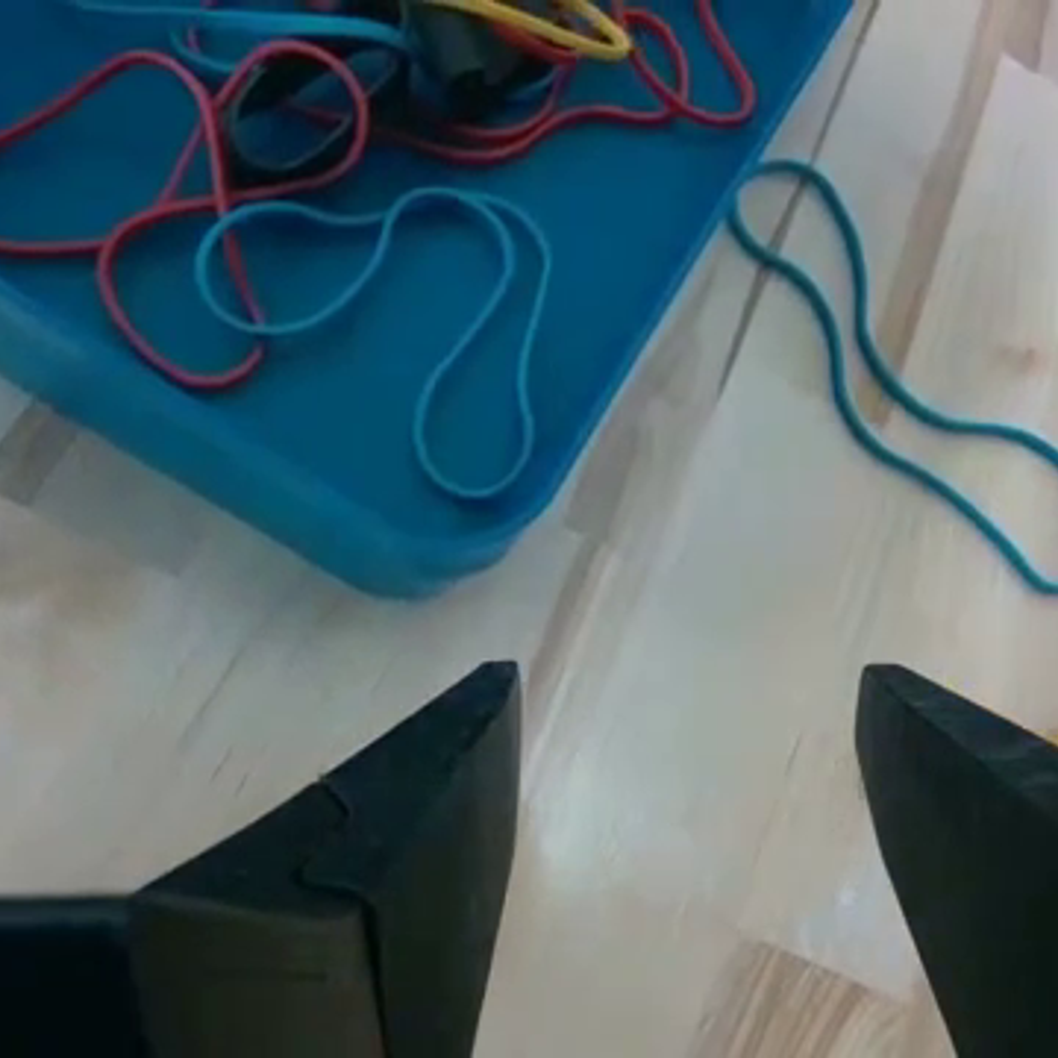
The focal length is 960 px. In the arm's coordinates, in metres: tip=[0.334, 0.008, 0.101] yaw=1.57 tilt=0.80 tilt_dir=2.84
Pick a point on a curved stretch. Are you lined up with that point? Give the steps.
Curved stretch: at (1047, 586)
Where the gripper would land if lowered vertically: (517, 811)
Offset right in the image ≈ 0.138 m
Offset up in the image ≈ 0.061 m
Image right, in the arm's axes = (cos(yaw), sin(yaw)) = (cos(1.57), sin(1.57)) = (0.001, 1.000)
Image up, in the arm's axes = (-sin(yaw), cos(yaw)) = (-1.000, 0.001)
Move = offset right × image right + offset up × image up = 0.138 × (0.001, 1.000) + 0.061 × (-1.000, 0.001) = (-0.061, 0.138) m
New position = tip + move = (0.334, 0.008) + (-0.061, 0.138) = (0.273, 0.146) m
Length of the move = √((-0.061)² + 0.138²) = 0.151 m
Lined up (within 0.02 m)? 0.151 ≥ 0.02, so no
